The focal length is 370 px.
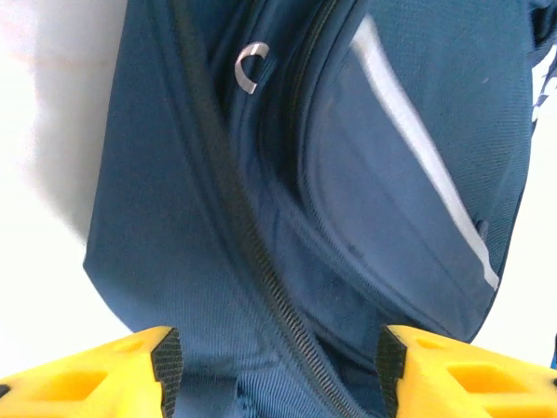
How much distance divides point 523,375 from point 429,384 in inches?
0.67

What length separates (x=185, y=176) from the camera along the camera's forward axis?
98mm

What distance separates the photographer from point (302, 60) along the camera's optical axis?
0.114 meters

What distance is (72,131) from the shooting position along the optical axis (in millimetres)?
116

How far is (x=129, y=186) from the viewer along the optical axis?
4.12 inches

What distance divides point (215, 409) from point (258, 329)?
0.039m

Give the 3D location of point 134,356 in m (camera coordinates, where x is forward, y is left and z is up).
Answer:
(0.073, 0.029, -0.030)

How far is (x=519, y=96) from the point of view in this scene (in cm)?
21.4

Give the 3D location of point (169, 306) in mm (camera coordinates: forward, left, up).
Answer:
(112, 33, -30)

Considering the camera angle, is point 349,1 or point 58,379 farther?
point 349,1

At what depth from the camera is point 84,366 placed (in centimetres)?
7.1

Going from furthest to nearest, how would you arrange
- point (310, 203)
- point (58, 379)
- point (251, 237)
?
point (310, 203) > point (251, 237) > point (58, 379)

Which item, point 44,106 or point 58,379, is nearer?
point 58,379

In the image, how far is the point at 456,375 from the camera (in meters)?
0.071

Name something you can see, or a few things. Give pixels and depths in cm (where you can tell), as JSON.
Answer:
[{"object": "metal pull ring", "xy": [250, 67]}, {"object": "closed main zipper", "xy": [254, 255], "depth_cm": 9.5}]

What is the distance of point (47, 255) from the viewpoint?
119 mm

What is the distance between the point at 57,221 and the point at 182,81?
0.067m

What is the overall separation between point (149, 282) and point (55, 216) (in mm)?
40
